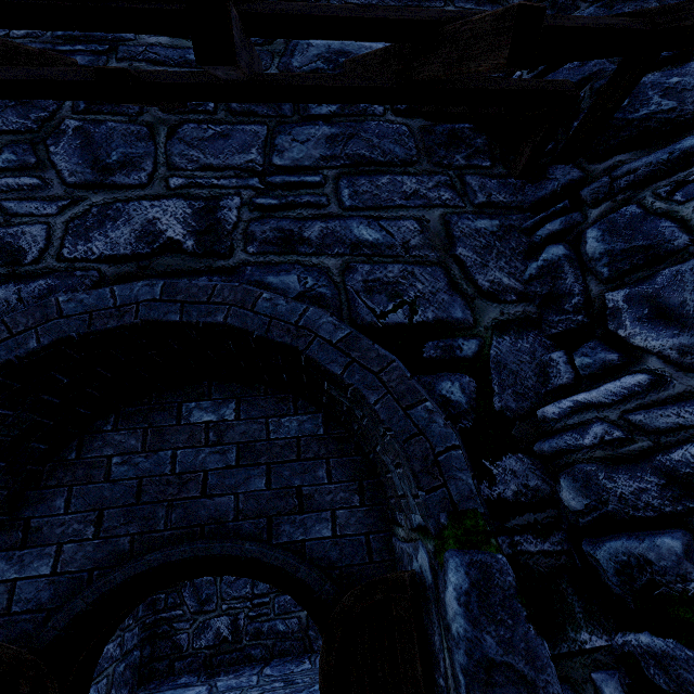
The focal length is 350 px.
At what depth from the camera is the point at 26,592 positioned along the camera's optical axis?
2.29m

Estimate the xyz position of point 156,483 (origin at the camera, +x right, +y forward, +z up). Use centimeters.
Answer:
(-144, 262, -103)

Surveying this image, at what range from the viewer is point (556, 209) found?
8.16 ft

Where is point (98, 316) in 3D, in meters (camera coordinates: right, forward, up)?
(-1.40, 1.95, 0.17)

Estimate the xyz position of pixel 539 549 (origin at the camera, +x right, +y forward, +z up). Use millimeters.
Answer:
(960, 1730, -1009)

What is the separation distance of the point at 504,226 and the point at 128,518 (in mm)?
3496

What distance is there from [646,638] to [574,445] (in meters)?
0.83

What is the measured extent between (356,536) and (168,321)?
6.52 feet

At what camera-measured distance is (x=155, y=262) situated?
7.30ft

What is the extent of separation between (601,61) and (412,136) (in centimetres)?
156

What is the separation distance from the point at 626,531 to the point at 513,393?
805 mm

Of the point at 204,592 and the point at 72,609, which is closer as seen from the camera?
the point at 72,609

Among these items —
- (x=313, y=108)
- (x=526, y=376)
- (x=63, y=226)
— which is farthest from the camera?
(x=313, y=108)

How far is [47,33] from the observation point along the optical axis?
3.10 meters

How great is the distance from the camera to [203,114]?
2.83 meters

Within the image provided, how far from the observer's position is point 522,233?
2576mm

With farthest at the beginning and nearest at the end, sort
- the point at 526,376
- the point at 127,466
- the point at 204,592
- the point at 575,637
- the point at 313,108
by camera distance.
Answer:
1. the point at 204,592
2. the point at 313,108
3. the point at 127,466
4. the point at 526,376
5. the point at 575,637

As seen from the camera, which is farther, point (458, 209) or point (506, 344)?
point (458, 209)

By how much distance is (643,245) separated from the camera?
1.99 meters

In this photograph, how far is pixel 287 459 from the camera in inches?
109

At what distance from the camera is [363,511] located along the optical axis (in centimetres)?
265

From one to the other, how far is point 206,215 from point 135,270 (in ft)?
1.99

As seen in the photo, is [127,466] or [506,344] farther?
[127,466]
